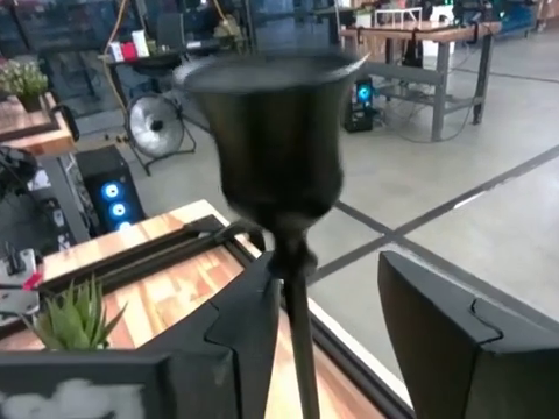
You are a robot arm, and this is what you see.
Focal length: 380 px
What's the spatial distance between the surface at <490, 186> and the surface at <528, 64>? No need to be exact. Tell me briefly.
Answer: Best guess: 11 ft.
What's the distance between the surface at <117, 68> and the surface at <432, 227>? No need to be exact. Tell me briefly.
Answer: Estimated: 11 ft.
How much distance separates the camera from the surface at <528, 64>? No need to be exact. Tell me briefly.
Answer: Its depth is about 15 ft.
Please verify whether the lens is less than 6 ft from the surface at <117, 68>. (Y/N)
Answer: N
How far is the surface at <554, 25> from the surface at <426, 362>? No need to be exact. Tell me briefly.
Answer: It comes to 25 ft.
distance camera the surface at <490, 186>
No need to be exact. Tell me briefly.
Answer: It's about 8 ft away.
